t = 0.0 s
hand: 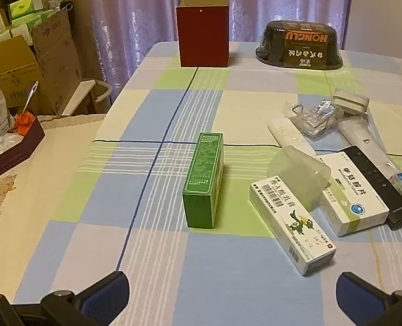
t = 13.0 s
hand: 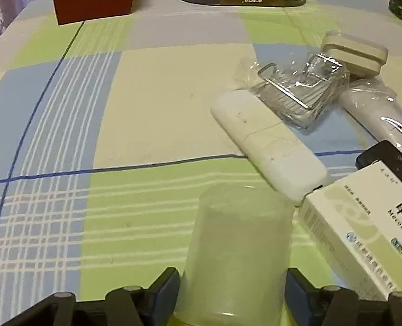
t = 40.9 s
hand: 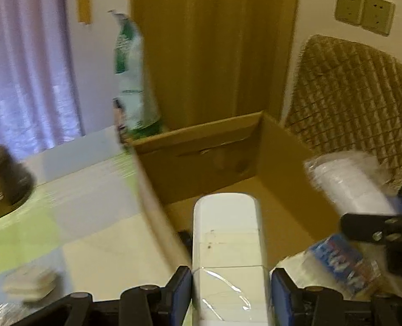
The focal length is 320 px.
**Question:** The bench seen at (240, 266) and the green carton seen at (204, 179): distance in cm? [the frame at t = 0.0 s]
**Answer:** The distance is about 10.0 centimeters.

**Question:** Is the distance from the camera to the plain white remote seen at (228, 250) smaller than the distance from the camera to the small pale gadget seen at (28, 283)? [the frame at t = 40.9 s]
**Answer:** yes

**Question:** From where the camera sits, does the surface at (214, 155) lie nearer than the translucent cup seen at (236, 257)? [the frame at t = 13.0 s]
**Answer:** no

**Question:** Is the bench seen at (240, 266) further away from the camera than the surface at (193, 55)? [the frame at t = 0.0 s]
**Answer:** no

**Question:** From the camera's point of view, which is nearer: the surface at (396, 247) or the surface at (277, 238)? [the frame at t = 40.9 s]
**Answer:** The surface at (396, 247), by the look of it.

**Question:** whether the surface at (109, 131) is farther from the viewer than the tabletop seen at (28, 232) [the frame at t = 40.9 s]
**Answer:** yes

